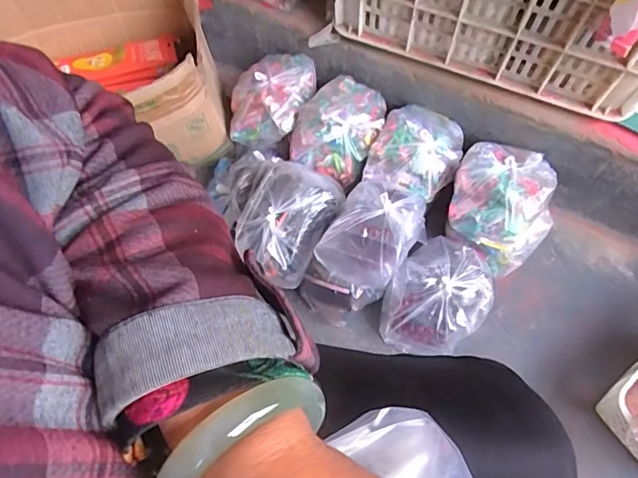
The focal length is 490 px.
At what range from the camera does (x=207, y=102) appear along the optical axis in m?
0.782

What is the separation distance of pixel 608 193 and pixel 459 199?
261mm

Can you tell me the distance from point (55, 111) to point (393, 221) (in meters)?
0.500

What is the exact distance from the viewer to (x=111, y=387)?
0.576 feet

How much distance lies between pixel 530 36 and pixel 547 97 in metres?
0.109

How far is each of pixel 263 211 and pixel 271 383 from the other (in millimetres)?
559

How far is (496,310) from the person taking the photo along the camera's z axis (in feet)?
2.684

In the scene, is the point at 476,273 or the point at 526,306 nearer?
the point at 476,273

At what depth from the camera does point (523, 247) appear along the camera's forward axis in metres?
0.784

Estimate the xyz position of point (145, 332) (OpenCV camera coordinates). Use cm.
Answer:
(-6.4, 3.4, 18.0)

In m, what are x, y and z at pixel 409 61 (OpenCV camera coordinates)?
(0.145, -0.286, 0.786)

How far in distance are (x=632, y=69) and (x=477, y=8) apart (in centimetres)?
21.7

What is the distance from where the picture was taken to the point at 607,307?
82.5 cm

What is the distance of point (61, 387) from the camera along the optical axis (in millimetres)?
178

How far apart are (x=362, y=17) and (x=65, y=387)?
722 mm

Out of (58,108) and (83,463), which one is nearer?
(83,463)

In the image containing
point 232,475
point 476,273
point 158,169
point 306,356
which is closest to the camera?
point 232,475

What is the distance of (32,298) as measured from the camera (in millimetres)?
185

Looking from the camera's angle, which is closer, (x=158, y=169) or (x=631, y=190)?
(x=158, y=169)

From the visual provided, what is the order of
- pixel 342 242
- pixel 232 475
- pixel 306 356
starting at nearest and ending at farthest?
1. pixel 232 475
2. pixel 306 356
3. pixel 342 242

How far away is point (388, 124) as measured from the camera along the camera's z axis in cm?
78.1

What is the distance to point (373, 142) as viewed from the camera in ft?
2.572

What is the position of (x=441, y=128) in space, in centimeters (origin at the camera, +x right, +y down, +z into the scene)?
(20.0, -18.1, 79.8)
